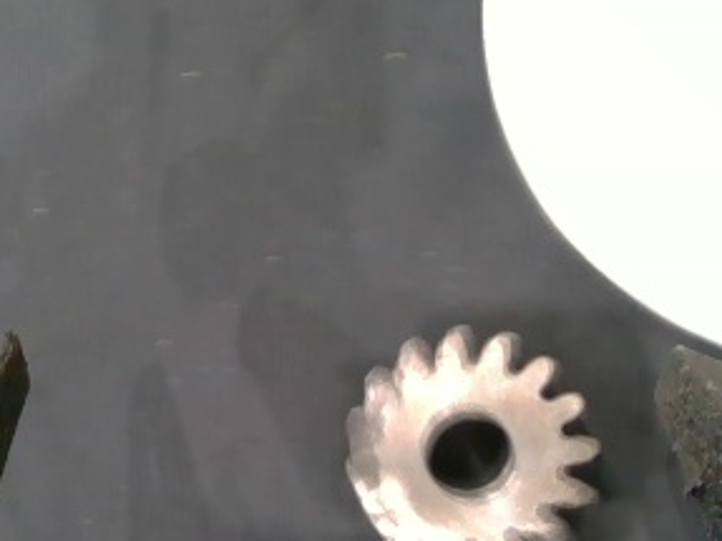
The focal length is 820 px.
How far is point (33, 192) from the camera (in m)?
0.183
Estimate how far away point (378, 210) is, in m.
0.169
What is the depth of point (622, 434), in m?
0.161
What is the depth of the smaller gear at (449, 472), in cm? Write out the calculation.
Physical size ≈ 4.2 cm
Edge pixels: (378, 530), (547, 395)
Size in the image = sqrt((547 - 378)^2 + (530 - 395)^2) = 216 px
Distance from the camera = focal length * physical size / size in the image = 820 * 4.2 / 216 = 15.9 cm
